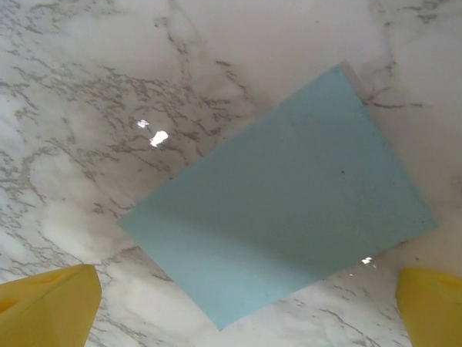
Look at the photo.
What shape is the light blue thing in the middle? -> It is roughly rectangular.
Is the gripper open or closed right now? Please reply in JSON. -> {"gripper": "open"}
Q: how far are the fingertips from the spot at (281, 200) (mm)? -> Measured at the fingertips, my distance to the spot at (281, 200) is 27 mm.
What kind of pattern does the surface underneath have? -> It has a marble-like pattern of grey veins on white.
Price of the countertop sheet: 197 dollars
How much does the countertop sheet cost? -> 197 dollars
